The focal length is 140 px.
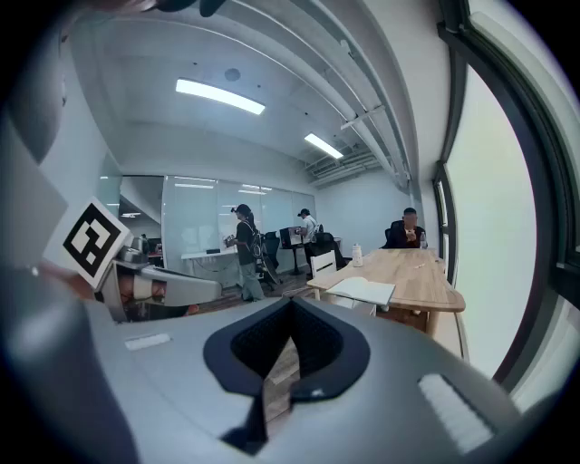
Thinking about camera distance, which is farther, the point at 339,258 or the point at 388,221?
the point at 388,221

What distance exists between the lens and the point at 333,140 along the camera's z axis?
115.56 inches

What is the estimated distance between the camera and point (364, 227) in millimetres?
3688

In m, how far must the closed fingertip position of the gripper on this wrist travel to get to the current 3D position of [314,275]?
1.005

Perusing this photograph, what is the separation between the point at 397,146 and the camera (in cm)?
124.1

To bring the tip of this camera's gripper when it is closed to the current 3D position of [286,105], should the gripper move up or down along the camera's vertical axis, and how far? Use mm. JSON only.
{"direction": "up", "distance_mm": 2283}

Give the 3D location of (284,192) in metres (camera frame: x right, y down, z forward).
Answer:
(-0.241, -1.113, 3.961)

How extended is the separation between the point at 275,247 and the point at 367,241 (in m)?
2.664

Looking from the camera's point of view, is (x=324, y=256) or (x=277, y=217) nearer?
(x=324, y=256)

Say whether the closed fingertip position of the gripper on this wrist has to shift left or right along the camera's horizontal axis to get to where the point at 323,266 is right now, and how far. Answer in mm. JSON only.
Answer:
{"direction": "right", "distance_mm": 272}

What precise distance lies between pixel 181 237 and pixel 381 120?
3.459 meters

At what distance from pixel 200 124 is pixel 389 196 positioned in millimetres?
4782

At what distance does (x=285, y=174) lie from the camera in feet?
12.946

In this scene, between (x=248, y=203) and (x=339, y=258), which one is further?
(x=248, y=203)

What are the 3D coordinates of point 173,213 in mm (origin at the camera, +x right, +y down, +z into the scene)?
(-2314, -323, 2159)

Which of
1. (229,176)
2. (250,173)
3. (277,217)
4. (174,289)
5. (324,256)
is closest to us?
(174,289)

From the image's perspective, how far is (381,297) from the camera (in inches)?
18.78

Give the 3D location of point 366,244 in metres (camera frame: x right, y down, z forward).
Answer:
(2.163, 0.415, 3.672)

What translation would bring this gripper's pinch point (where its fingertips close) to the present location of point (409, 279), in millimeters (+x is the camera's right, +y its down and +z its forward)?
(650, 220, 483)

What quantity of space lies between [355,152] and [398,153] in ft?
6.853

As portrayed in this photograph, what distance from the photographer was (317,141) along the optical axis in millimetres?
2338

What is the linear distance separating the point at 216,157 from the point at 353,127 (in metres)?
2.901

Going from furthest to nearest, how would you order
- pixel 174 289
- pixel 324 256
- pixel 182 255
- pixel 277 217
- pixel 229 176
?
1. pixel 277 217
2. pixel 229 176
3. pixel 182 255
4. pixel 324 256
5. pixel 174 289

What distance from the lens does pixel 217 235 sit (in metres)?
2.727

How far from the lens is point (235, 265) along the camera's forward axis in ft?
9.127

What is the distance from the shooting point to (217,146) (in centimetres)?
264.5

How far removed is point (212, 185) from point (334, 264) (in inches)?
114.32
